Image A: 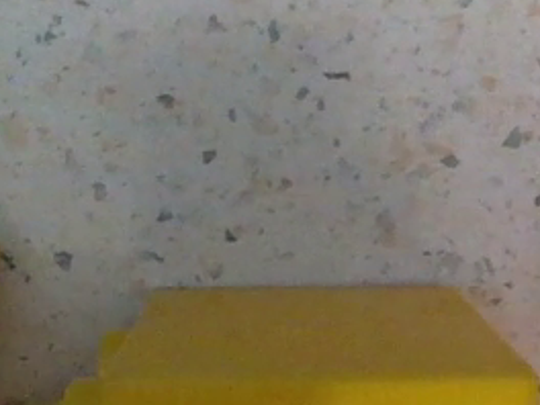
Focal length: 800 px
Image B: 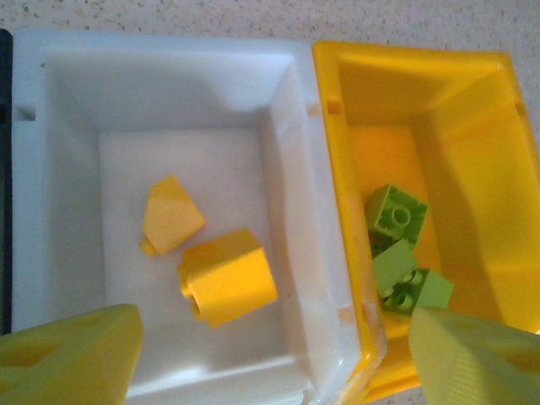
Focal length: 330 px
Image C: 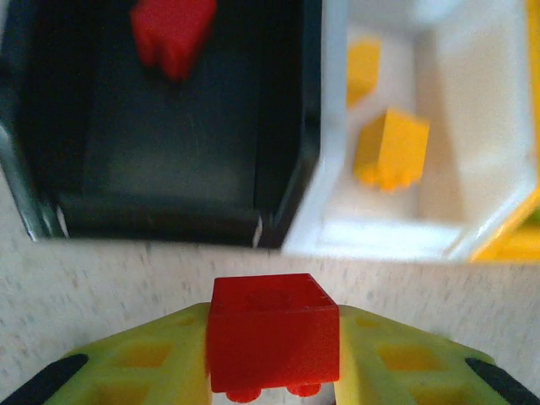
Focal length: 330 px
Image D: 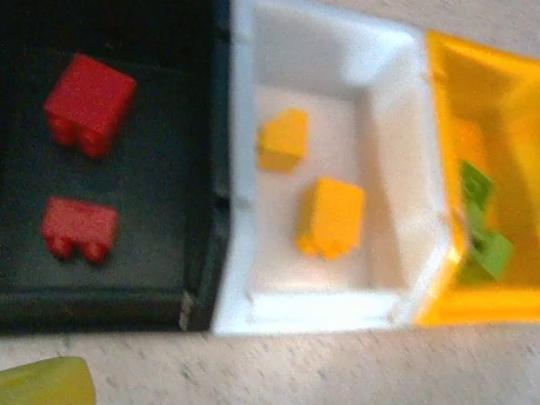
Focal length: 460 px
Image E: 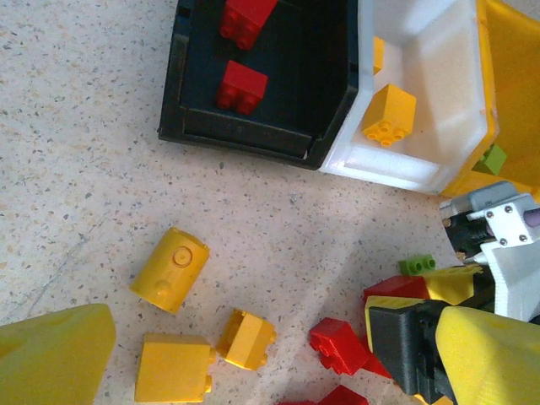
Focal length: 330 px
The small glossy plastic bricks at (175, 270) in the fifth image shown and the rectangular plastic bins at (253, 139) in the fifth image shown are 10.2 cm apart.
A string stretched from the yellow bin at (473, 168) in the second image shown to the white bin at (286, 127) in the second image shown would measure 12.5 cm.
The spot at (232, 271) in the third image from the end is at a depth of 19.9 cm.
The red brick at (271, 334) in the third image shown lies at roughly 7.8 cm from the camera.
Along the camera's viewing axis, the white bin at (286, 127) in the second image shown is 16.5 cm out.
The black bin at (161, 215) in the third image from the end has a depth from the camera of 15.3 cm.
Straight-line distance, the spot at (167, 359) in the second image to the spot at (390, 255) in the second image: 13.9 cm.
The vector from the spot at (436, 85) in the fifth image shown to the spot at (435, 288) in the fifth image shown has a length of 18.3 cm.
